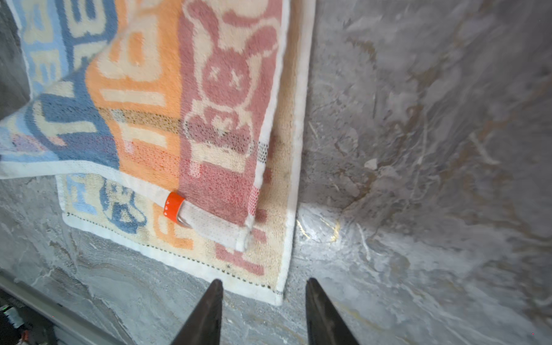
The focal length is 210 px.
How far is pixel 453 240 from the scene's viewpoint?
0.11 m

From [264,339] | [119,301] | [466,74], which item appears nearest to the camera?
[466,74]

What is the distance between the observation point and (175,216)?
14.3cm

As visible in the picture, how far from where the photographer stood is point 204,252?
165 millimetres

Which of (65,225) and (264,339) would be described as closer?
(264,339)

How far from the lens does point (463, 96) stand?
0.314ft

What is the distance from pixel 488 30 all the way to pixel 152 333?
339mm

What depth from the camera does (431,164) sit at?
10.5 centimetres

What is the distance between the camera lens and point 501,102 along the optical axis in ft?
0.30

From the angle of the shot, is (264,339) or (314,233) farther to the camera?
(264,339)

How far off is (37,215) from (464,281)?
0.42m

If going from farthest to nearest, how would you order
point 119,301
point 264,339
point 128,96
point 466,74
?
1. point 119,301
2. point 264,339
3. point 128,96
4. point 466,74

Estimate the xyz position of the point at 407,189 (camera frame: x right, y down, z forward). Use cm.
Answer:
(6.8, 0.8, 11.1)

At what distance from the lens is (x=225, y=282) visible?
6.47 inches

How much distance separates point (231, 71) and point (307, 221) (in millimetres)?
95

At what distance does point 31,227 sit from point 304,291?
366 millimetres

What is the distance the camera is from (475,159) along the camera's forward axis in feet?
0.33

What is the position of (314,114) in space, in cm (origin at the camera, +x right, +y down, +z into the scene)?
(2.1, -3.1, 11.6)

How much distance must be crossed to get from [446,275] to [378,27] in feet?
0.41

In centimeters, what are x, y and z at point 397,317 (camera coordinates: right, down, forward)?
(7.3, 8.2, 12.8)

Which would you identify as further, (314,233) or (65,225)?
(65,225)

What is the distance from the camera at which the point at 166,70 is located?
0.12 metres
